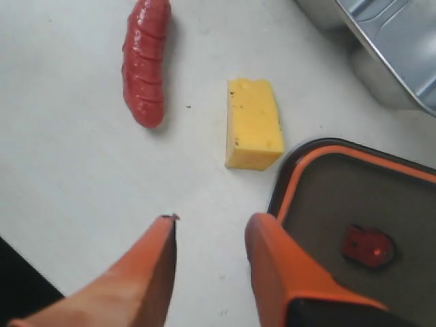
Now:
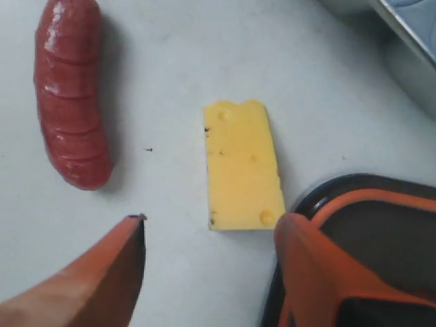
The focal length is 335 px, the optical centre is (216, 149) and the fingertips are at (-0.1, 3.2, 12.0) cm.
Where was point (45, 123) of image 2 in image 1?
[129, 73]
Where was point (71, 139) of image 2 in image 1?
[145, 85]
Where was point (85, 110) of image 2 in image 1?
[155, 68]
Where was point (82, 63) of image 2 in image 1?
[157, 38]
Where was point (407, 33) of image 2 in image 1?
[366, 40]
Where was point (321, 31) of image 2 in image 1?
[309, 40]
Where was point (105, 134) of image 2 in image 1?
[162, 90]
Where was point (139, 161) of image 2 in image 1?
[181, 114]
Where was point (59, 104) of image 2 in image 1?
[140, 60]
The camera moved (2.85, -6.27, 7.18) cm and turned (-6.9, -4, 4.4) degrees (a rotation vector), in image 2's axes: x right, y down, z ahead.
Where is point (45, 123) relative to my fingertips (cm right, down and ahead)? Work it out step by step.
In image 1: (129, 73)
Lens distortion: small
Without the rotation = (129, 73) rotated by (6.9, 4, -4.4) degrees = (144, 37)
Shift in x = 144 - 45 = 99 px
Pixels from centre = 144 - 216 = -72 px
Depth = (focal length * move right - pixels from centre * move ahead) / shift = (335 * 2.85 - (-72) * 7.18) / 99 = (954.75 - (-516.96)) / 99 = 1471.71 / 99 = 14.9 cm
Right of the camera = (x - centre x) * depth / focal length = (45 - 216) * 14.9 / 335 = -7.6 cm
Down from the camera = (y - centre y) * depth / focal length = (123 - 149) * 14.9 / 335 = -1.2 cm
Offset = (right, down, depth) - fingertips = (-7.6, -1.2, 14.9) - (-0.1, 3.2, 12.0) = (-7.5, -4.4, 2.9) cm
If I closed now, would that point be between the fingertips? no
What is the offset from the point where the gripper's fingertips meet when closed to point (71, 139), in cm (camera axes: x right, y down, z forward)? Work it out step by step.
In image 1: (145, 85)
Lens distortion: small
Without the rotation = (145, 85) rotated by (6.9, 4, -4.4) degrees = (161, 48)
Shift in y = 48 - 139 = -91 px
Pixels from centre = 48 - 149 = -101 px
Depth = (focal length * move down - pixels from centre * move ahead) / shift = (335 * (-6.27) - (-101) * 7.18) / (-91) = (-2100.45 - (-725.18)) / (-91) = -1375.27 / (-91) = 15.1 cm
Right of the camera = (x - centre x) * depth / focal length = (71 - 216) * 15.1 / 335 = -6.5 cm
Down from the camera = (y - centre y) * depth / focal length = (139 - 149) * 15.1 / 335 = -0.5 cm
Offset = (right, down, depth) - fingertips = (-6.5, -0.5, 15.1) - (-0.1, 3.2, 12.0) = (-6.4, -3.7, 3.1) cm
If I closed now, would that point be between the fingertips? no
